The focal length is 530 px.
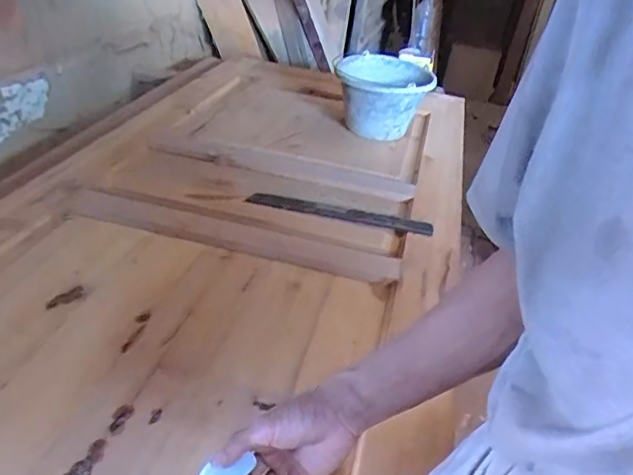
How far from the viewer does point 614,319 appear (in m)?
0.284

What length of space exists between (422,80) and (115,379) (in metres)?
1.069

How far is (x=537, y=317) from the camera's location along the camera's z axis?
340 millimetres

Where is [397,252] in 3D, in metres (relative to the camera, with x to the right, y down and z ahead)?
(0.150, 0.028, 0.979)

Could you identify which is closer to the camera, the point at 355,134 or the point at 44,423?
the point at 44,423

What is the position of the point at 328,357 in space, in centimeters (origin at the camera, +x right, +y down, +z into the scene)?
(1.6, 16.4, 72.6)

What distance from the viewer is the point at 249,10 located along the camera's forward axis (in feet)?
8.325

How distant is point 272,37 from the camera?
2425 mm

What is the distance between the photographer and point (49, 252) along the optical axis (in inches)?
34.09

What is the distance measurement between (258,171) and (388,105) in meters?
0.384

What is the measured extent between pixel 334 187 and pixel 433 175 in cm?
25.8

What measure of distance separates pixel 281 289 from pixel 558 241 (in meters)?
0.573

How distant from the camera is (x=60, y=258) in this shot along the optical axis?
2.783 ft

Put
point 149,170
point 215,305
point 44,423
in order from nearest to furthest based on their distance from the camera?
point 44,423 → point 215,305 → point 149,170

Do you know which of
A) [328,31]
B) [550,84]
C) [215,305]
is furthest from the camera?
[328,31]

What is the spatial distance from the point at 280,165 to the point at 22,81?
0.738 meters

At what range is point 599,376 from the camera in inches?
11.66

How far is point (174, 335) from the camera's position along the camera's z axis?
0.728 m

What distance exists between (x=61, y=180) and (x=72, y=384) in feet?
1.870

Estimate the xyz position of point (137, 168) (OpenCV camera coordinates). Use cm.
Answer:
(-38.1, -14.7, 112.8)

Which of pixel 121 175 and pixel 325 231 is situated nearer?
pixel 325 231

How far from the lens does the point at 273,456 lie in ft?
1.631

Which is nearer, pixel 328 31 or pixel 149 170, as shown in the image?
pixel 149 170
